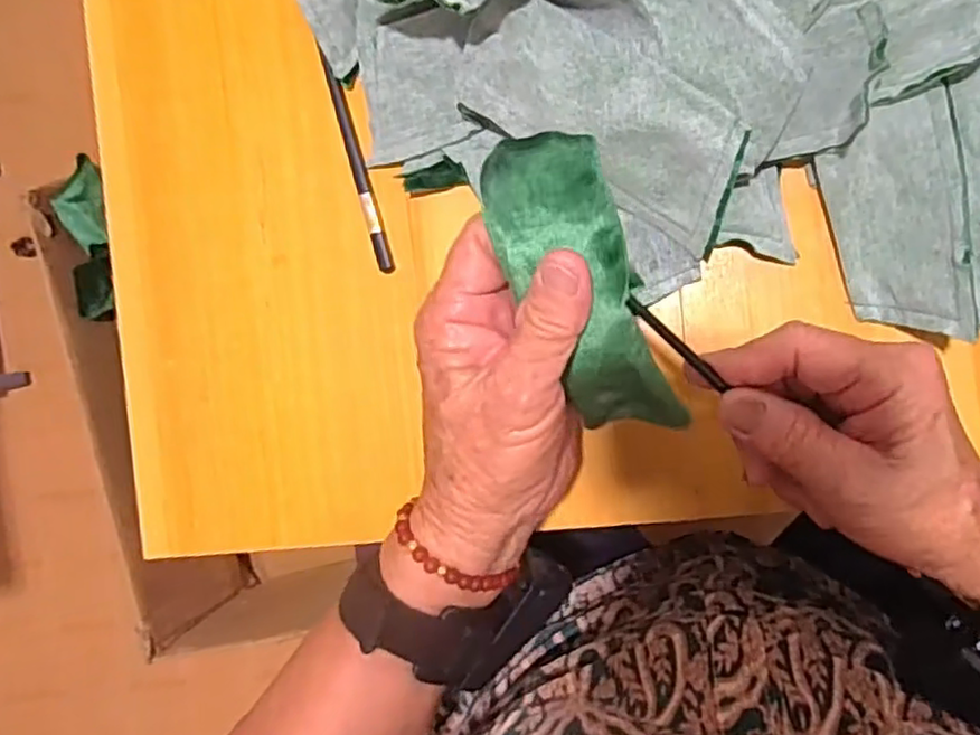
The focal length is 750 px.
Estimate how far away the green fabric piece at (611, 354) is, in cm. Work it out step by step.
Endpoints: (524, 138), (622, 421)
Actual size ≈ 12.1 cm
Size in the image = sqrt((622 - 524)^2 + (421 - 138)^2) = 299 px
Depth = focal length * actual size / size in the image = 750 * 12.1 / 299 = 30.4 cm
